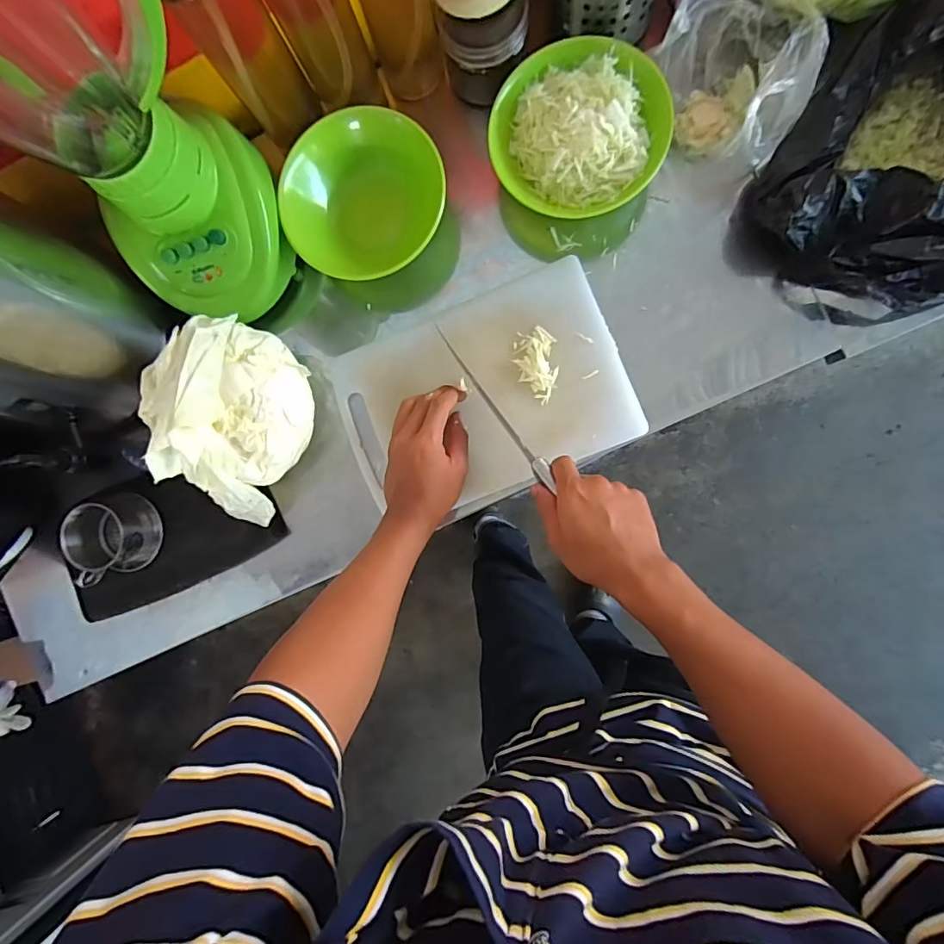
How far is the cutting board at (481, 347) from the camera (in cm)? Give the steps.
Edge pixels: (355, 459), (617, 345)
Actual size ≈ 31.0 cm
Size in the image = √((617 − 355)² + (459 − 345)²) = 286 px
Focal length ≈ 490 px
Depth = focal length × actual size ÷ size in the image = 490 × 31.0 ÷ 286 = 53.1 cm
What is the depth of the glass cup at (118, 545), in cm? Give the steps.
Edge pixels: (61, 553), (162, 520)
Actual size ≈ 12.2 cm
Size in the image = √((162 − 61)² + (553 − 520)²) = 106 px
Depth = focal length × actual size ÷ size in the image = 490 × 12.2 ÷ 106 = 56.4 cm
